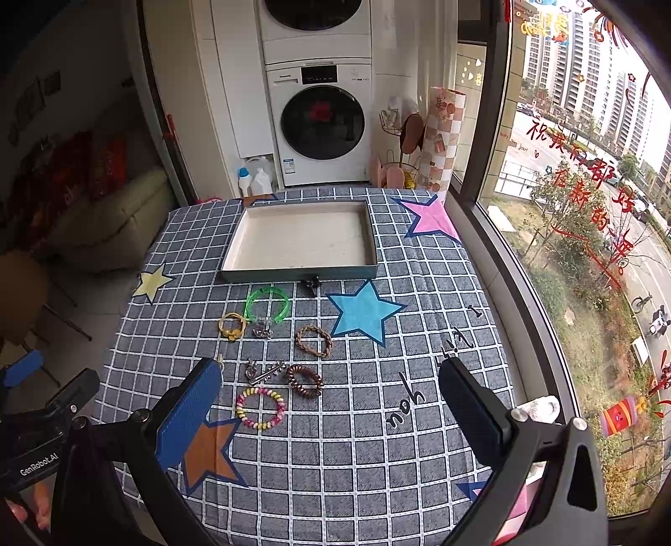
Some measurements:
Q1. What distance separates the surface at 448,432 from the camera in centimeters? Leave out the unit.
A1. 29.0

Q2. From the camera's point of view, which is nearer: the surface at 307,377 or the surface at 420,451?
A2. surface at 420,451

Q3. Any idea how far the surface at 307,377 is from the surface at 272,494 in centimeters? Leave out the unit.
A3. 18.2

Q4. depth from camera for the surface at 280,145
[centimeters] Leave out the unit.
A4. 141.5

